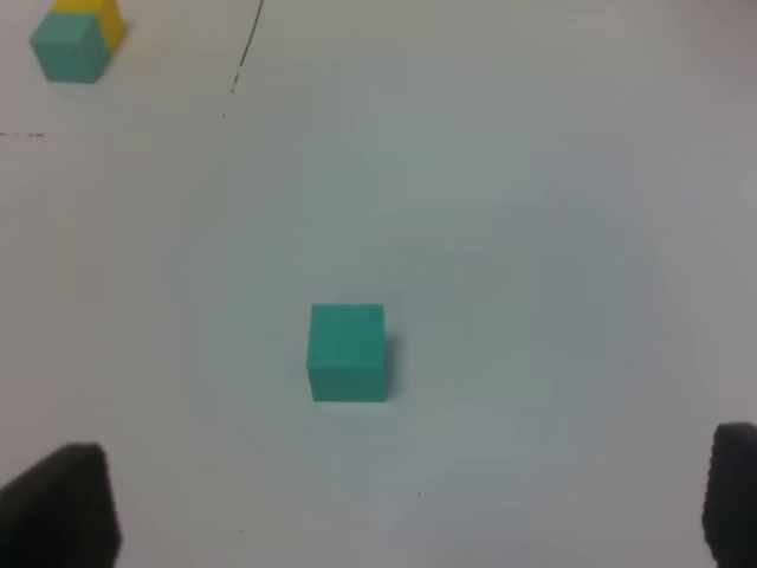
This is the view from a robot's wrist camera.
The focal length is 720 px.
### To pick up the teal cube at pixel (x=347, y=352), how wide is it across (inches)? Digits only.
1.6

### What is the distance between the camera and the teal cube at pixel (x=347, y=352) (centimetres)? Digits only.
37.8

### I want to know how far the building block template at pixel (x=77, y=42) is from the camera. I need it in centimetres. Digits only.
54.0

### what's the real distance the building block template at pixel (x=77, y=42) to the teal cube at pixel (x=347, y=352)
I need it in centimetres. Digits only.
34.0

